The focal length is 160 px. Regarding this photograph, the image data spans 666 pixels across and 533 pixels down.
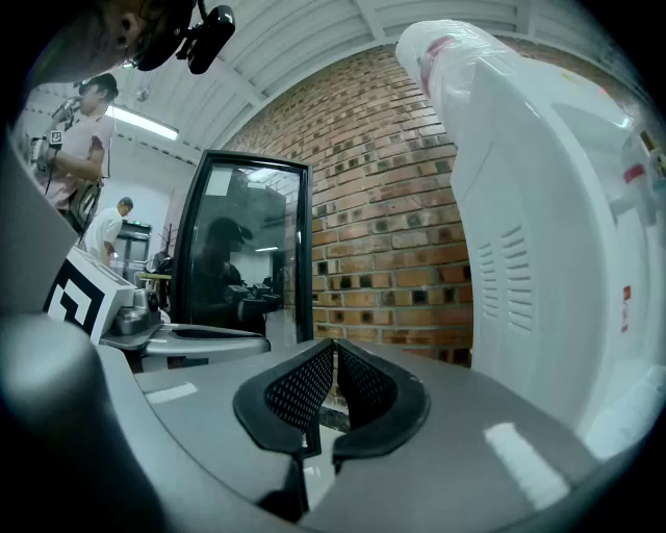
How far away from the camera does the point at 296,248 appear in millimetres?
454

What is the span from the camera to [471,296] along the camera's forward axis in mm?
362

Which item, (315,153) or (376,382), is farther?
(315,153)

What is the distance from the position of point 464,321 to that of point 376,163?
61.8cm

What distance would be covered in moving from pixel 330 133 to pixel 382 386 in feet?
3.095

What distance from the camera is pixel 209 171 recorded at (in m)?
0.375

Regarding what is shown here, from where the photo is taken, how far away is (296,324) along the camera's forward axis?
0.418 metres

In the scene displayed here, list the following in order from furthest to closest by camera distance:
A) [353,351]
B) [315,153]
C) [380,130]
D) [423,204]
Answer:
[315,153] > [380,130] > [423,204] > [353,351]

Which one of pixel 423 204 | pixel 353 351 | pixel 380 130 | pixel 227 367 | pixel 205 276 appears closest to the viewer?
pixel 227 367

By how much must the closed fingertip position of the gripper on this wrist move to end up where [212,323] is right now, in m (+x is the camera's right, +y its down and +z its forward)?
(-0.318, 0.109, 0.227)

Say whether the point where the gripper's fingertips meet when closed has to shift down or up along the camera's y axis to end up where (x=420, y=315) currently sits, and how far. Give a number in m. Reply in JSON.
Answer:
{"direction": "down", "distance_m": 0.110}

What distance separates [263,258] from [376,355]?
0.409 m

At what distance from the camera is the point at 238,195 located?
0.414m

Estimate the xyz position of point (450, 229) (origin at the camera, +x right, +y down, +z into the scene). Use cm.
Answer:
(34.2, -9.7, 40.9)

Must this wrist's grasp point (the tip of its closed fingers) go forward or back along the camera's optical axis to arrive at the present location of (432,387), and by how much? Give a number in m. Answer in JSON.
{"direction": "back", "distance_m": 0.062}

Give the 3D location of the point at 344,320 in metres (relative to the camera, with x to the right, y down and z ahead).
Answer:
(0.030, 0.207, 0.535)

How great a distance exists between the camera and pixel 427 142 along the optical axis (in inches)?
17.88

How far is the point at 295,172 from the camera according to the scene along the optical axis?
0.488 meters

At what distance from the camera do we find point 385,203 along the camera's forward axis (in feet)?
1.681

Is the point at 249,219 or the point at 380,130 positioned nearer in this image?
the point at 249,219

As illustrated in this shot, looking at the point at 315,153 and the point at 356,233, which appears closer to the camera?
the point at 356,233

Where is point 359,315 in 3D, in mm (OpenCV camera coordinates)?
(78, 184, 512)

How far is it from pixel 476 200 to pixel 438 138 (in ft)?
1.493

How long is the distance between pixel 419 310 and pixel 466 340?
0.172 meters

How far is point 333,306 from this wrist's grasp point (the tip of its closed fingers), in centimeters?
46.8

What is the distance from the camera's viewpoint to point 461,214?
272 mm

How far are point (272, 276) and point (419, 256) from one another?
438mm
